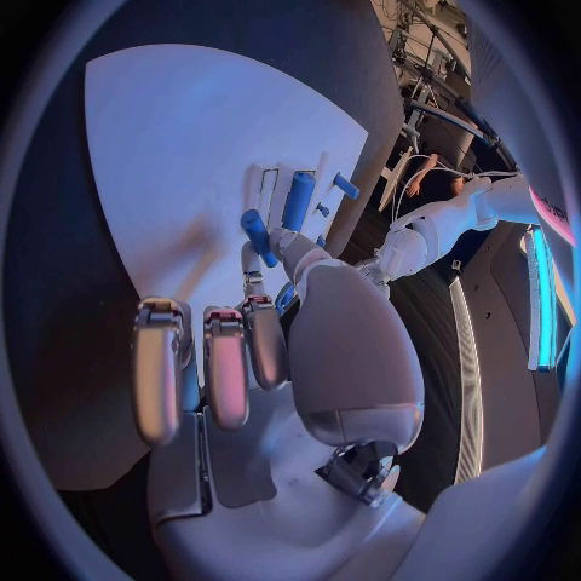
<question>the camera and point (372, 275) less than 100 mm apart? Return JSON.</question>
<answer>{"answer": false}</answer>
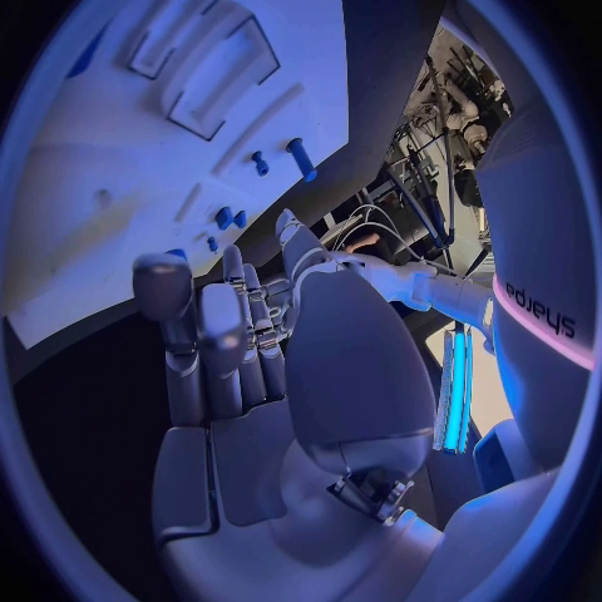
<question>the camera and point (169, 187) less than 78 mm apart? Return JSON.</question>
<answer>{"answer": false}</answer>
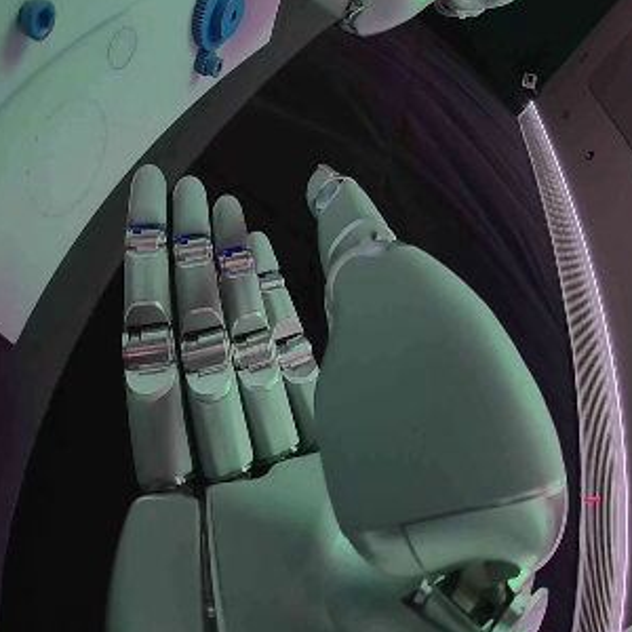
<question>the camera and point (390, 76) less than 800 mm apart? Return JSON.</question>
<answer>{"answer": false}</answer>
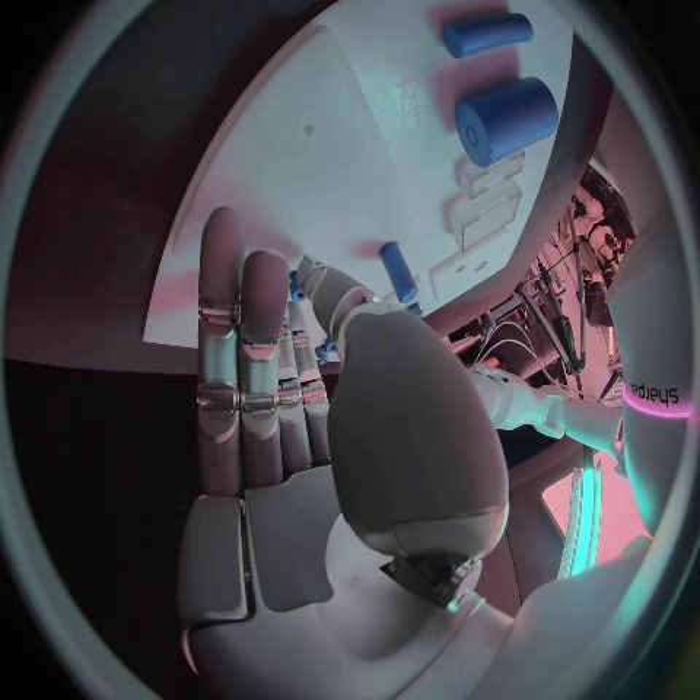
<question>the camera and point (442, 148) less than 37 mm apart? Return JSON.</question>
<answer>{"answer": false}</answer>
